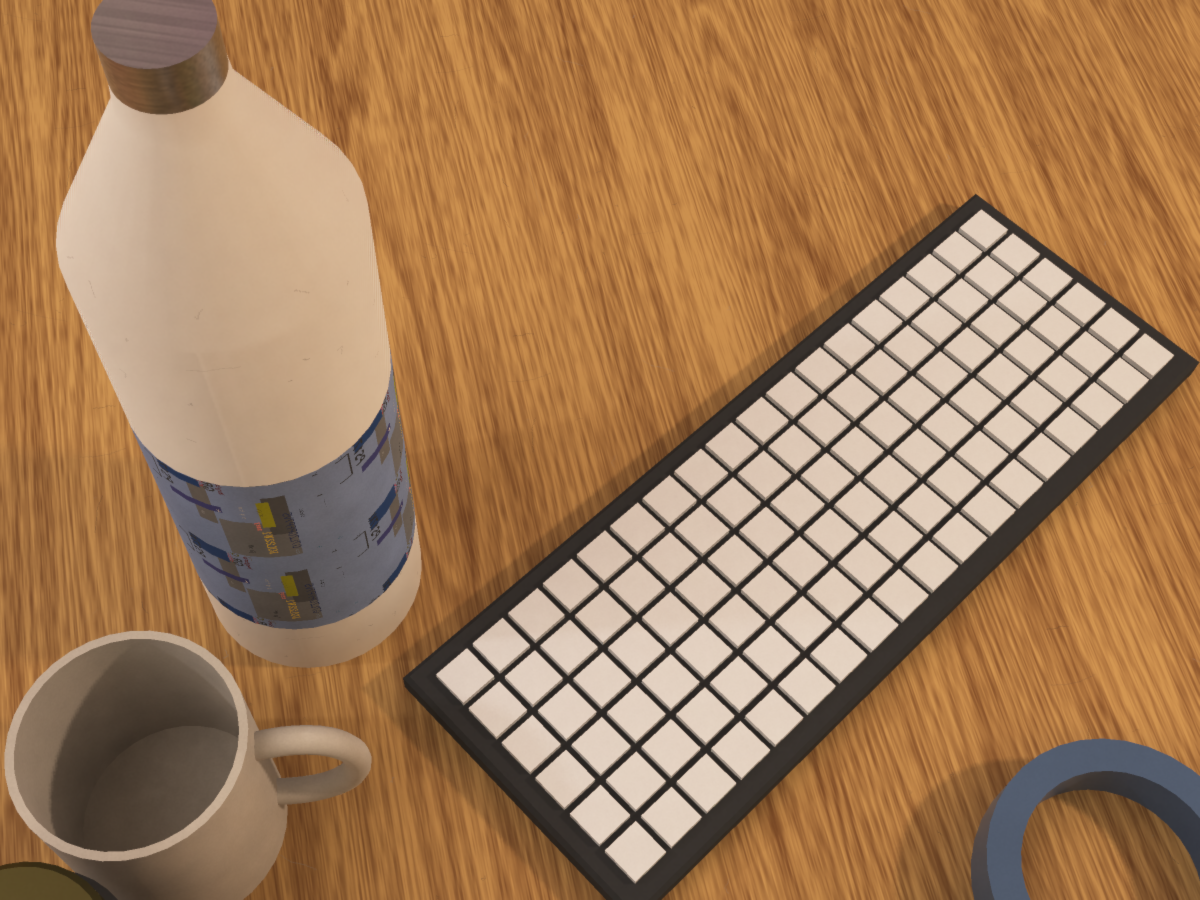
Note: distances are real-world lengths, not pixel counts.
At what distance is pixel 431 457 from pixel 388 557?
10.0 cm

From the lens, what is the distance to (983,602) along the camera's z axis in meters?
0.647

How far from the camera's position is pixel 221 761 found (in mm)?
598

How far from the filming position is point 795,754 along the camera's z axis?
1.958 ft

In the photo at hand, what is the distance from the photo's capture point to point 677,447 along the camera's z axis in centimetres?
66.3

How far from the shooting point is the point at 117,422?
0.674 m

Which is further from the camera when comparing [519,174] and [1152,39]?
[1152,39]

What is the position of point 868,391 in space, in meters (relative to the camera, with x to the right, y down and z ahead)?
(0.117, -0.026, 0.676)

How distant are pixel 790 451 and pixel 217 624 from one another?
249 millimetres

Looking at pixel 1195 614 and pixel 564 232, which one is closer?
pixel 1195 614

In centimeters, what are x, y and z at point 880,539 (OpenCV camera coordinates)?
(11.6, 3.7, 64.0)

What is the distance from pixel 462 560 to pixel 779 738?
0.497 feet

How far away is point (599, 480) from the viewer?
66.9 cm

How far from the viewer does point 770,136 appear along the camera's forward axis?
767 millimetres

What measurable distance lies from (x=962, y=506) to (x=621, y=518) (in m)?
0.145

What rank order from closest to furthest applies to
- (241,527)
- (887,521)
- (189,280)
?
(189,280), (241,527), (887,521)

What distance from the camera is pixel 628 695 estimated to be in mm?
603
